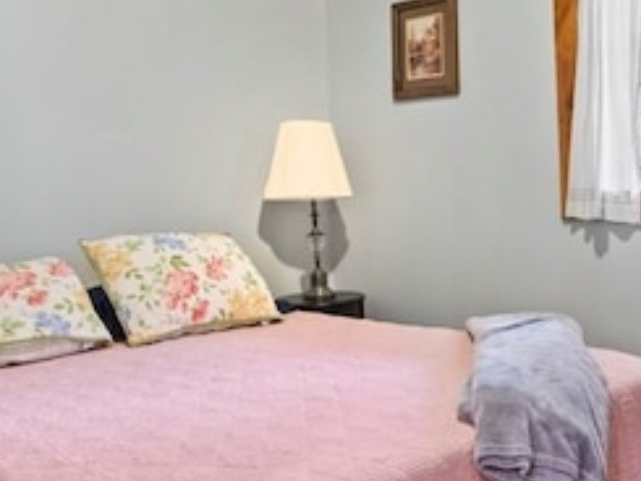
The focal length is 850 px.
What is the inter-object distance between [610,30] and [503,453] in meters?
1.87

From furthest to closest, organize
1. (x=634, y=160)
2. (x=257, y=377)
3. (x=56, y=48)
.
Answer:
(x=56, y=48) > (x=634, y=160) > (x=257, y=377)

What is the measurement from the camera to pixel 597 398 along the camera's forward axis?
177 centimetres

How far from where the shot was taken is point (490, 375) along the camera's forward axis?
5.79 feet

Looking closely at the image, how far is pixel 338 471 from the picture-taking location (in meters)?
1.49

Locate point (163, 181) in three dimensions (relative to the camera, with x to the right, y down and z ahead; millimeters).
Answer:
(-624, -251, 3667)

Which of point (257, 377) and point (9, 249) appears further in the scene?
point (9, 249)

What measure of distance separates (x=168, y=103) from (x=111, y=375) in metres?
1.52

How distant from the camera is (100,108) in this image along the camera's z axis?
11.5ft

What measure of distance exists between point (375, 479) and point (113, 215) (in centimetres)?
231

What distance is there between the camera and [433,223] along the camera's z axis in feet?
12.0

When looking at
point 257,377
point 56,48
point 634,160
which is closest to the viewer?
point 257,377

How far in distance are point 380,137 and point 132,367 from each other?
5.72ft

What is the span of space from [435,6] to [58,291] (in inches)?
72.6

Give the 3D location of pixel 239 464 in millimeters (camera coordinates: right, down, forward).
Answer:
(-131, 388, 1571)

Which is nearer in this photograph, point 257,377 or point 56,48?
point 257,377

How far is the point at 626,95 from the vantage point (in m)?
2.86

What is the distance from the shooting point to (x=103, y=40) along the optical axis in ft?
11.4

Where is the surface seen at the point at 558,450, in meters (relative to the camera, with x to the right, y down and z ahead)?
(0.46, 0.40, 1.61)

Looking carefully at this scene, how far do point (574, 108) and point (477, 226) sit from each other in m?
0.69

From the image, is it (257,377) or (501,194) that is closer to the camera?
(257,377)

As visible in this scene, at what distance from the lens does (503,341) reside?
6.84 feet

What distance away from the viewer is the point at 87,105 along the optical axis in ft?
11.4
